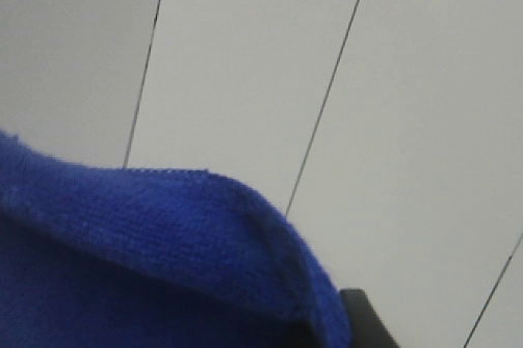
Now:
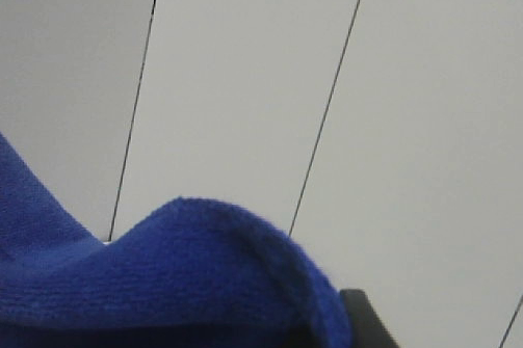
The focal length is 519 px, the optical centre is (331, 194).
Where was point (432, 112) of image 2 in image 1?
[416, 109]
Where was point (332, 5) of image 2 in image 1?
[328, 6]
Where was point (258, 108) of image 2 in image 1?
[256, 98]
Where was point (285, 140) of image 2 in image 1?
[280, 129]
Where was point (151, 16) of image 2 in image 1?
[155, 6]
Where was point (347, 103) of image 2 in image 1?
[339, 97]
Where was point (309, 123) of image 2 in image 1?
[303, 114]
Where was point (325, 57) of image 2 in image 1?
[320, 54]
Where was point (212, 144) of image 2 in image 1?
[211, 130]
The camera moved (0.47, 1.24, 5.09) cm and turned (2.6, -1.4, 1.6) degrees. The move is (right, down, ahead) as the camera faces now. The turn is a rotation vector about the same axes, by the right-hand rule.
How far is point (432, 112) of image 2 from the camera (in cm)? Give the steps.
In image 1: (416, 109)
Lens distortion: small
Without the rotation = (416, 109) rotated by (-2.6, 1.4, -1.6) degrees = (426, 130)
Shift in y = 130 − 112 = 18 px
Pixels from centre = 130 − 194 = -64 px
Depth = (focal length × move down − pixels from centre × move ahead) / shift = (519 × 1.24 − (-64) × 5.09) / 18 = (643.56 − (-325.76)) / 18 = 969.32 / 18 = 53.9 cm
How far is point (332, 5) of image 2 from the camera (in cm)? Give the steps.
In image 1: (328, 6)
Lens distortion: small
Without the rotation = (328, 6) rotated by (-2.6, 1.4, -1.6) degrees = (336, 32)
Shift in y = 32 − 5 = 27 px
Pixels from centre = 32 − 194 = -162 px
Depth = (focal length × move down − pixels from centre × move ahead) / shift = (519 × 1.24 − (-162) × 5.09) / 27 = (643.56 − (-824.58)) / 27 = 1468.14 / 27 = 54.4 cm
